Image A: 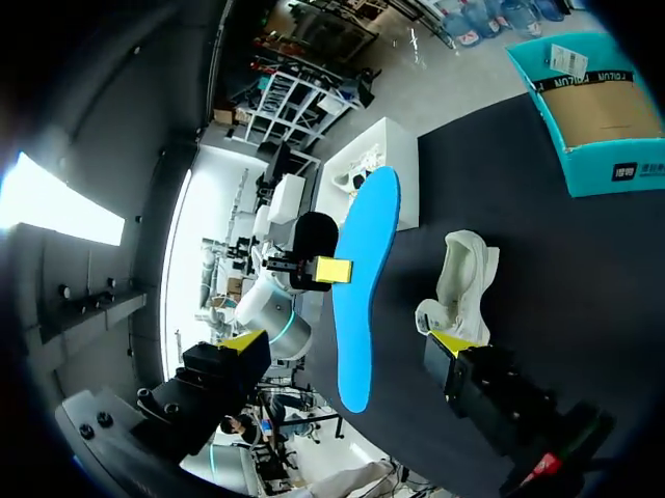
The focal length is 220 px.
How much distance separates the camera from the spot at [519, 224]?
~326mm.
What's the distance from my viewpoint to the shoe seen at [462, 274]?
~391mm.
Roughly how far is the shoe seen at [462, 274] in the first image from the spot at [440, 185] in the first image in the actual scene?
~252mm.
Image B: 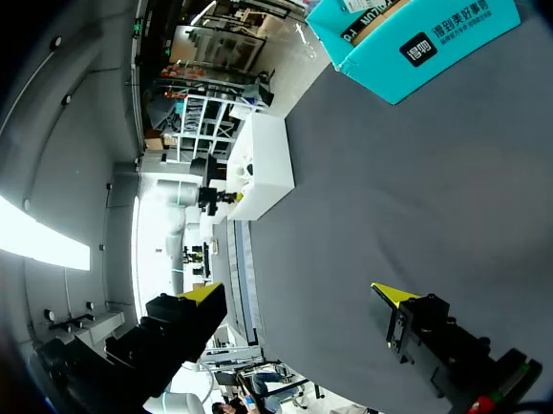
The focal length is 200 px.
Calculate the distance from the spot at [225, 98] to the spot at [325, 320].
~3523mm.
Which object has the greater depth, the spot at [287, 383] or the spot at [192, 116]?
The spot at [192, 116].
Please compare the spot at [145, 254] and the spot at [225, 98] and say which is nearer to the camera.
The spot at [225, 98].
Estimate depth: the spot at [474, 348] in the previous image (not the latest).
~75mm.
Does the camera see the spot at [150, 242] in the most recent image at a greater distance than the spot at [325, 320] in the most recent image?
Yes.
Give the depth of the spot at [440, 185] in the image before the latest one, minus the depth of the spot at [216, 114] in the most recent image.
-3610mm.
